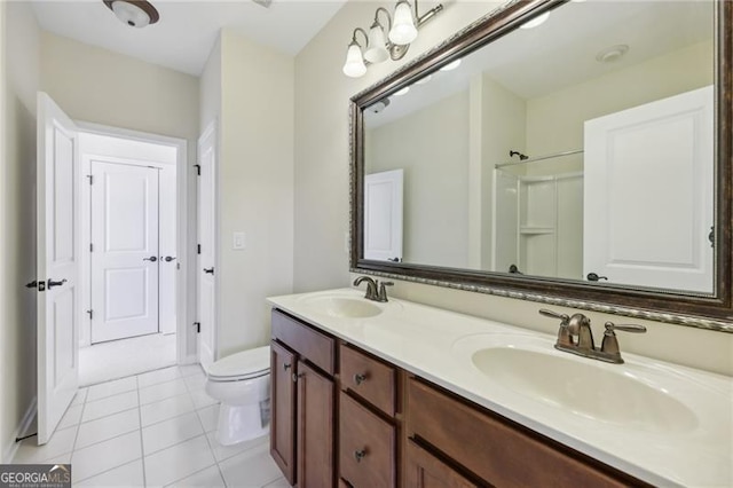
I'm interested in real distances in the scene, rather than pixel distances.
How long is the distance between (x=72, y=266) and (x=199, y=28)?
1912 mm

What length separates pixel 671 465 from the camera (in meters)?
0.44

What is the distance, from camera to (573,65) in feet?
3.42

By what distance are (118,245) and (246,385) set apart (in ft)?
9.29

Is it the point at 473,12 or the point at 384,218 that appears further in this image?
the point at 384,218

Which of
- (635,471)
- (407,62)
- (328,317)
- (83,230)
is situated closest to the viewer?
(635,471)

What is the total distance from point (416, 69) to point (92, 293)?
156 inches

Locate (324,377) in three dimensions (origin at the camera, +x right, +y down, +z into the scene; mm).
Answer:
(-154, 492, 1155)

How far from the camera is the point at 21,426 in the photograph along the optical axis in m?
1.84

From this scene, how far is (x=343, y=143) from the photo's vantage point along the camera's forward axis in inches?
78.8

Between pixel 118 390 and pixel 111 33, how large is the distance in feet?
8.73

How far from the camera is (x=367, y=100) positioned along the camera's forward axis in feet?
5.89

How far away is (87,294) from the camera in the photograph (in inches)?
132

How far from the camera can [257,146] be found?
7.65ft

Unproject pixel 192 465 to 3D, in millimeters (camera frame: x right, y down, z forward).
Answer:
(-893, 1140, 1612)

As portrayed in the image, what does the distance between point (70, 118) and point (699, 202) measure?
3.45 metres

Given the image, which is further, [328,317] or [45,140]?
[45,140]

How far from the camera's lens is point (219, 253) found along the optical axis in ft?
7.30

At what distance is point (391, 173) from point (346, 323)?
903 mm

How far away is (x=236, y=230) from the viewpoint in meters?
2.25

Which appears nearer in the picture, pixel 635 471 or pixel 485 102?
pixel 635 471

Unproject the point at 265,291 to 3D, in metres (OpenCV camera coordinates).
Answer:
(-0.77, 0.36, 2.39)

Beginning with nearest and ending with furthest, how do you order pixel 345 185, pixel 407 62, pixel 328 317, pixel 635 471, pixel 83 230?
1. pixel 635 471
2. pixel 328 317
3. pixel 407 62
4. pixel 345 185
5. pixel 83 230
